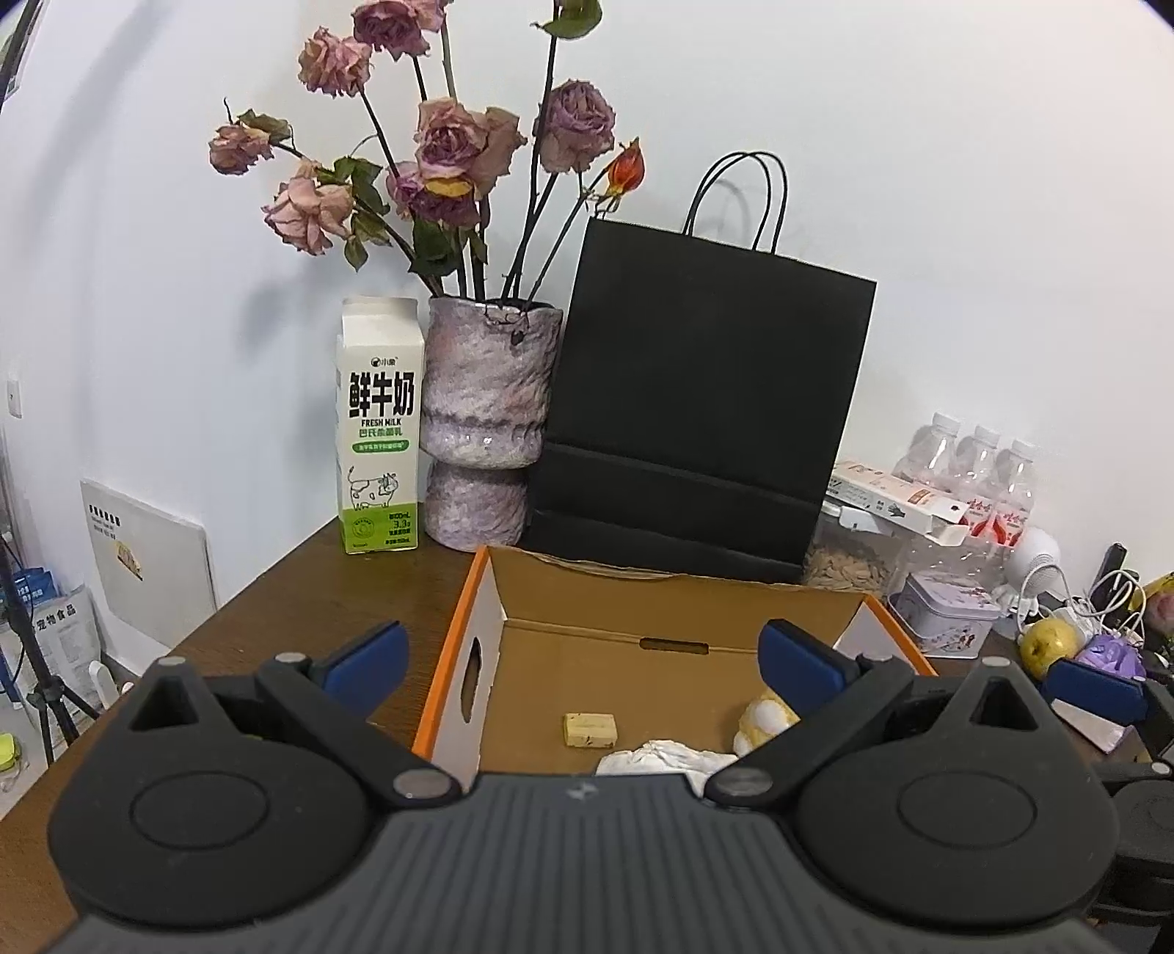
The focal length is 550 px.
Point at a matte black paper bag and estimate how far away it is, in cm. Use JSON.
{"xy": [706, 369], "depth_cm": 44.3}
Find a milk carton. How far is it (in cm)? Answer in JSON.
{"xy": [381, 343], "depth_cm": 43.2}
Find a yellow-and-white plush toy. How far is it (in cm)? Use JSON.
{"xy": [768, 717], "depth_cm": 29.7}
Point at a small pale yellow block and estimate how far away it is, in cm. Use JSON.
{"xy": [585, 730], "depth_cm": 32.1}
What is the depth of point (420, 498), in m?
0.550
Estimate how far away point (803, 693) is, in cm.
11.1
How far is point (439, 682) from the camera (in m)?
0.258
